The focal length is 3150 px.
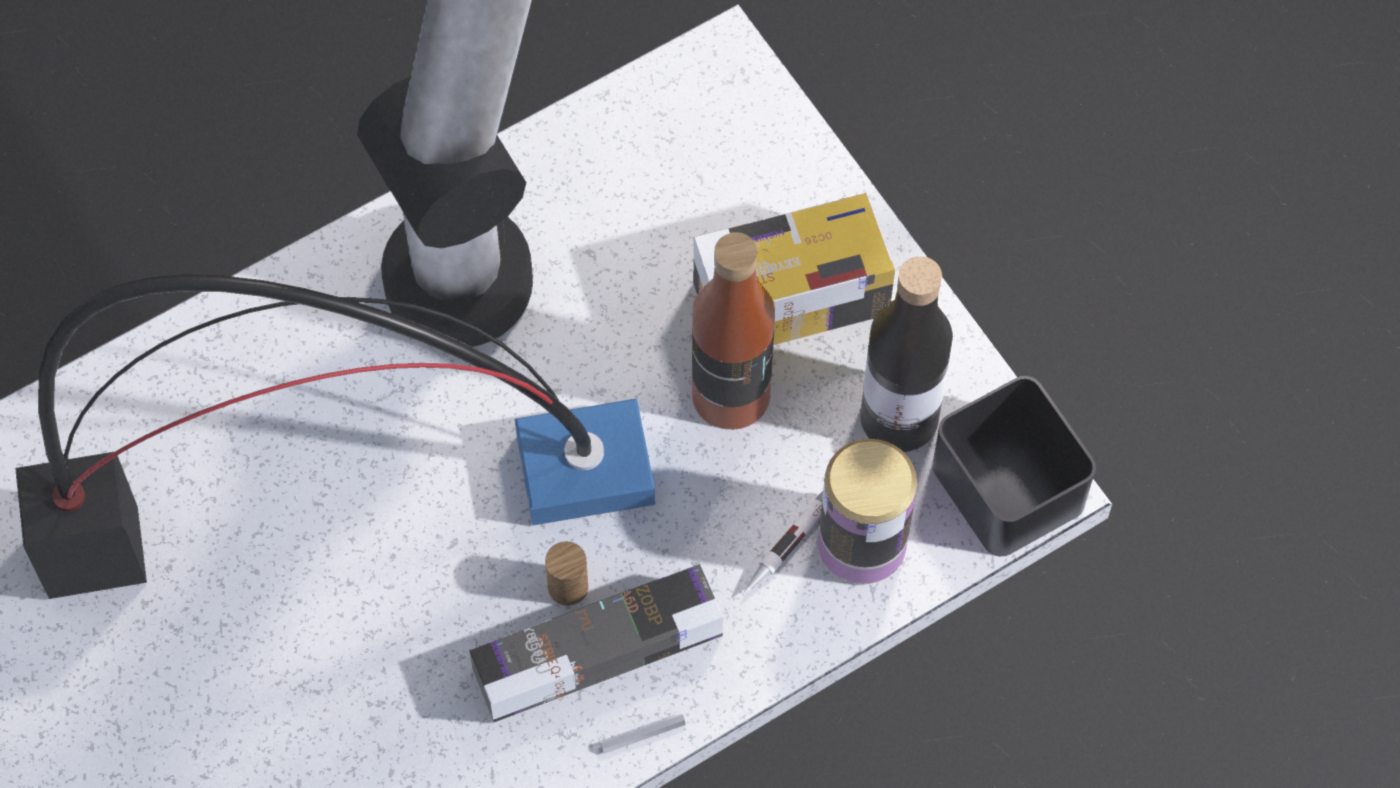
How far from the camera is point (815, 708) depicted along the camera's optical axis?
9.943 feet

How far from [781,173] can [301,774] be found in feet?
1.997

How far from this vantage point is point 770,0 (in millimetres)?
3376

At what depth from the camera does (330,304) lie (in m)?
2.134

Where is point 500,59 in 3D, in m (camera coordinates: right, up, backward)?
(-0.134, 0.226, -2.121)

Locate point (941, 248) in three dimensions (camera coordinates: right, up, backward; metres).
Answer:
(0.249, 0.150, -3.247)

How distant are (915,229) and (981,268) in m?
0.081

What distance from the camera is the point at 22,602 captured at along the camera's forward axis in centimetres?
232.2

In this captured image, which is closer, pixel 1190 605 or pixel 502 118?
pixel 1190 605

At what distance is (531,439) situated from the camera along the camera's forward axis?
2.344m

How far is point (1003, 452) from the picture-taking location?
237.5 centimetres

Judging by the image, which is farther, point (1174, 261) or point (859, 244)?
point (1174, 261)

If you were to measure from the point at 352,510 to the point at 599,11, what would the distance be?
1.140m

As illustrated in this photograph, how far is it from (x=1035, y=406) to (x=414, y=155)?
50.6cm

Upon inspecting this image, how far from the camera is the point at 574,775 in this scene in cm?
226.6

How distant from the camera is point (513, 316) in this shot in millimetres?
2405

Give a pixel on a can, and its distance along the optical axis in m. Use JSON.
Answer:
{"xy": [866, 510], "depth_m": 2.224}

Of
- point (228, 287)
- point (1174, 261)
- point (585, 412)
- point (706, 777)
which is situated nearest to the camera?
point (228, 287)

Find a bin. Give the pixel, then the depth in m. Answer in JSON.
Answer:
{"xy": [1013, 466], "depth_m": 2.370}
